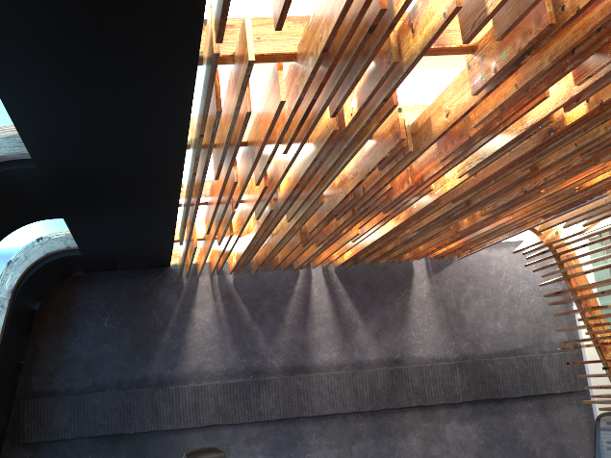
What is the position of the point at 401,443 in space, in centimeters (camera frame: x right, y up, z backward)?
(106, -237, -980)

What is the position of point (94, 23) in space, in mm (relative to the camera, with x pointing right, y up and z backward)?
(-778, 757, -3020)

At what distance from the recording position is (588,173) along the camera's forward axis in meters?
6.12

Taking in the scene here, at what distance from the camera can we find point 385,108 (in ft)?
13.5

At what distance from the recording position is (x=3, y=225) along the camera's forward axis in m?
5.93

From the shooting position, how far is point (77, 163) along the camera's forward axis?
191 inches

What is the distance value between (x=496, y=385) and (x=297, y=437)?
239 centimetres

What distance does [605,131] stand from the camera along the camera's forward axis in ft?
16.2

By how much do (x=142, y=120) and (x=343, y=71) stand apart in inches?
48.5

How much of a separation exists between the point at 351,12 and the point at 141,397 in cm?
719

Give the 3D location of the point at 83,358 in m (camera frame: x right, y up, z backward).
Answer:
(-2.46, -1.43, -9.36)

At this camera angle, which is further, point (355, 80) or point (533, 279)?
point (533, 279)

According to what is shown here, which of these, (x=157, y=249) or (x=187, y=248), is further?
(x=157, y=249)

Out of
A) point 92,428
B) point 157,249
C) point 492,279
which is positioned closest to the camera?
point 157,249

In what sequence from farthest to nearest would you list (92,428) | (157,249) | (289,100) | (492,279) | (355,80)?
(492,279) → (92,428) → (157,249) → (289,100) → (355,80)

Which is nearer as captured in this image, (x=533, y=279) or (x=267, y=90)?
(x=267, y=90)

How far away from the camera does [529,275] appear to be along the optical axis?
10.4m

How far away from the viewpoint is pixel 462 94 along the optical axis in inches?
167

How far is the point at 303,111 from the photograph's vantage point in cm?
396

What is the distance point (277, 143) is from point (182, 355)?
558 cm

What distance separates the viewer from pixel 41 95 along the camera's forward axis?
3.69 m

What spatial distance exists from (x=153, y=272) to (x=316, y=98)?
627cm

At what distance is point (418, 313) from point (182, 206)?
4472 millimetres
